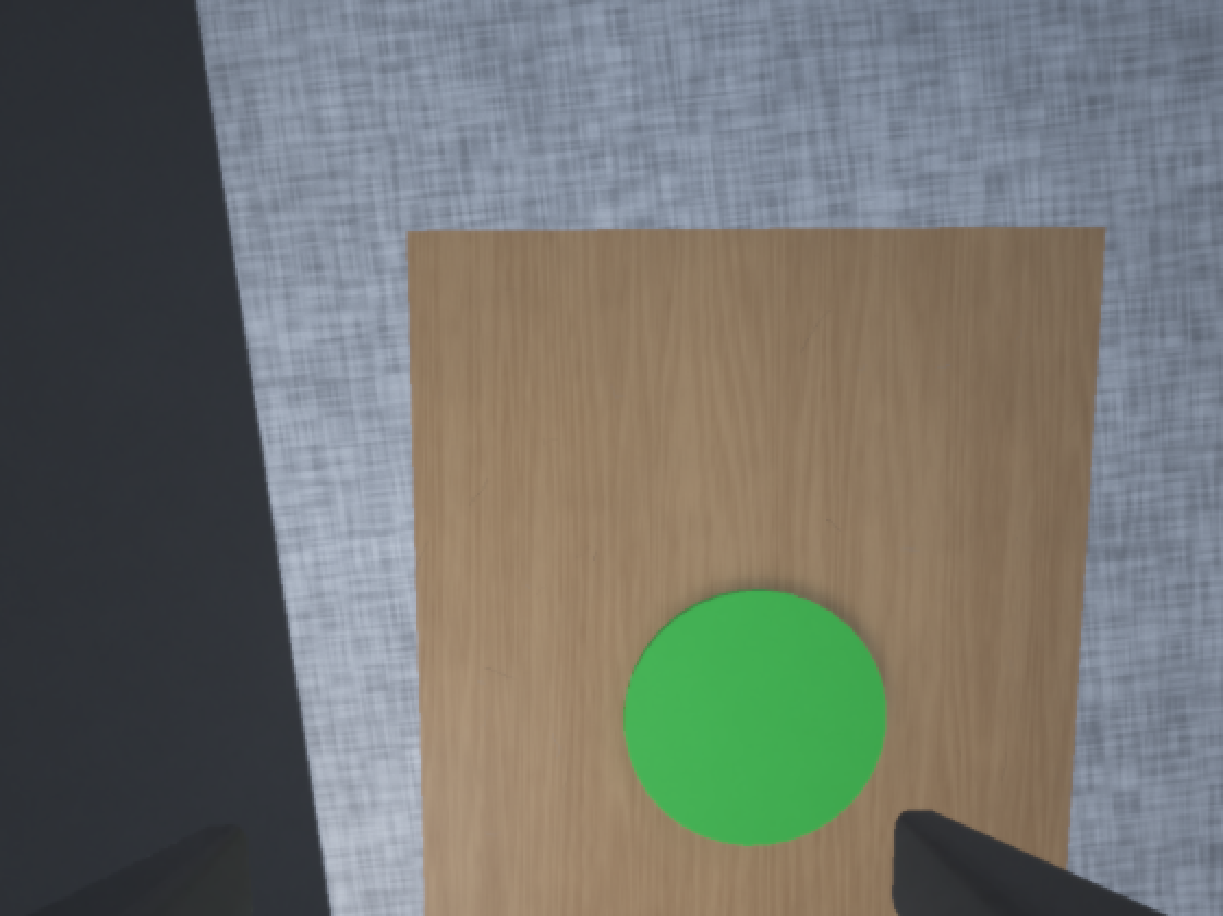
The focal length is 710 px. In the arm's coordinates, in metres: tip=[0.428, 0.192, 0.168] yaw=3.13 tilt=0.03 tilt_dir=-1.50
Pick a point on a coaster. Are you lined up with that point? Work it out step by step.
Coaster: pixel (755, 716)
Going straight down, the gripper lands at: (567, 614)
Error right in the picture ≈ 0.071 m
Error up in the picture ≈ -0.041 m
Picture right, in the arm's axes = (cos(yaw), sin(yaw)) = (cos(3.13), sin(3.13)) = (-1.000, 0.012)
Picture up, in the arm's axes = (-sin(yaw), cos(yaw)) = (-0.012, -1.000)
Move = error right · picture right + error up · picture up = 0.071 · (-1.000, 0.012) + (-0.041) · (-0.012, -1.000) = (-0.071, 0.042) m
Goal = tip + move = (0.428, 0.192) + (-0.071, 0.042) = (0.357, 0.234) m
Length of the move = √((-0.071)² + 0.042²) = 0.082 m
Lined up (within 0.02 m)? 0.082 ≥ 0.02, so no
